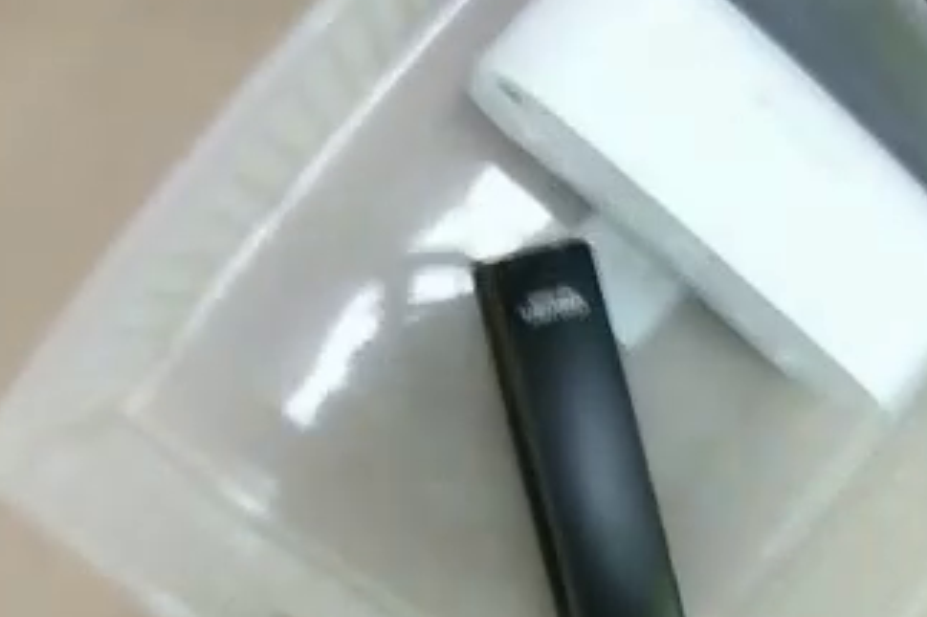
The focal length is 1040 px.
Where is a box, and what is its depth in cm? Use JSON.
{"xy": [733, 210], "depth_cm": 23.1}
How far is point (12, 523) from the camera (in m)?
0.282
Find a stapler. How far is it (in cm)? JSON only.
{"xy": [581, 451], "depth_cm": 26.4}
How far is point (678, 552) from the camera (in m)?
0.321
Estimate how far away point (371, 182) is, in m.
0.283
